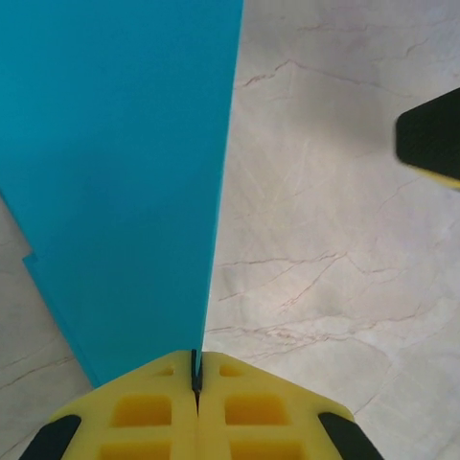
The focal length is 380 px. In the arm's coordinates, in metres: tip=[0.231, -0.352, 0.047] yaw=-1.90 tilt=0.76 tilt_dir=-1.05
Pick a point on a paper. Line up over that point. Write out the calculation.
Paper: pixel (105, 172)
Going straight down, the gripper lands at: (155, 354)
Offset right in the picture ≈ -0.015 m
Offset up in the picture ≈ 0.054 m
Picture right, in the arm's axes = (cos(yaw), sin(yaw)) = (cos(-1.90), sin(-1.90)) = (-0.323, -0.946)
Picture up, in the arm's axes = (-sin(yaw), cos(yaw)) = (0.946, -0.323)
Move = offset right × picture right + offset up × picture up = -0.015 × (-0.323, -0.946) + 0.054 × (0.946, -0.323) = (0.056, -0.003) m
New position = tip + move = (0.231, -0.352) + (0.056, -0.003) = (0.287, -0.355) m
Length of the move = √(0.056² + (-0.003)²) = 0.056 m
Lined up to begin with (within 0.02 m)? 0.056 ≥ 0.02, so no
